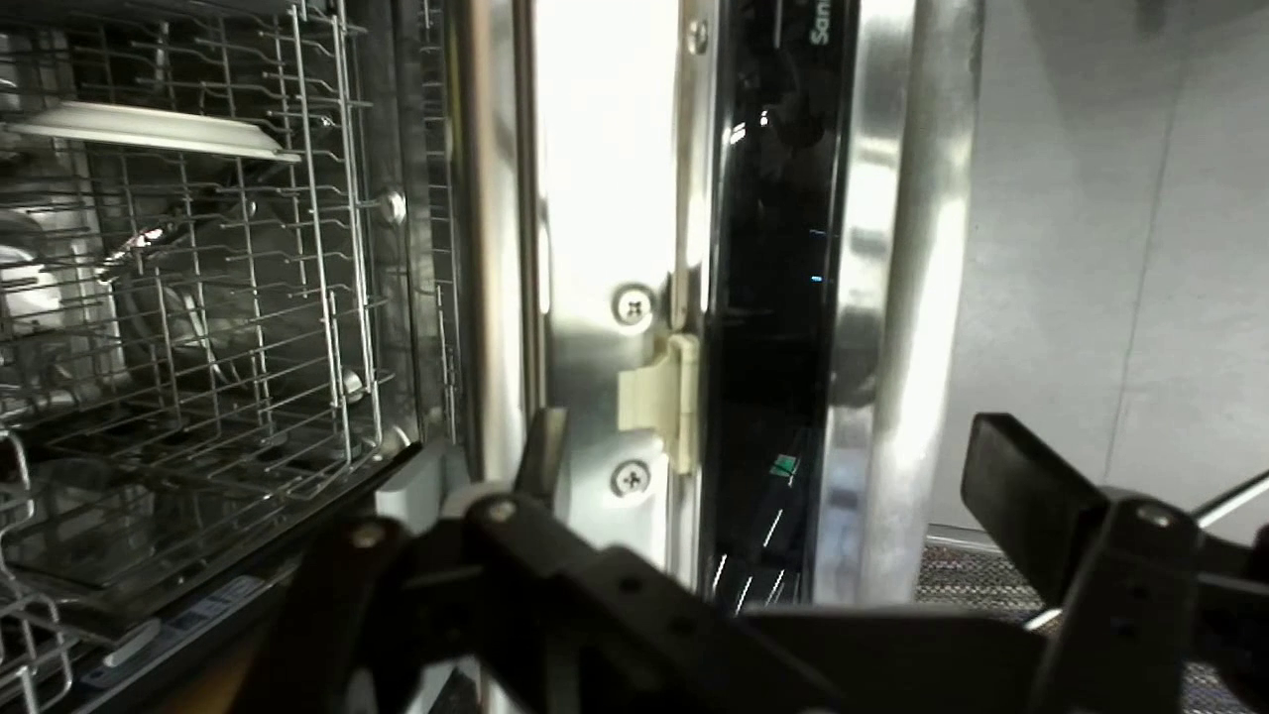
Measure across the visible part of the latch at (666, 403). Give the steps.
True size ≈ 2.0 cm
Endpoints: (618, 403), (697, 404)
Apparent size = √((697 − 618)² + (404 − 403)²) = 79 px
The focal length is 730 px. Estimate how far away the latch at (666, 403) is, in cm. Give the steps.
Distance from the camera = focal length × true size / apparent size = 730 × 2.0 / 79 = 18.5 cm
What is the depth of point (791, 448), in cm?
17.6
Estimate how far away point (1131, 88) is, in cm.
72.1
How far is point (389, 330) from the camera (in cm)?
77.6
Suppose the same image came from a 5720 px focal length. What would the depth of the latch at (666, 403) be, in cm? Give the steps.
Distance from the camera = focal length × true size / apparent size = 5720 × 2.0 / 79 = 144.8 cm
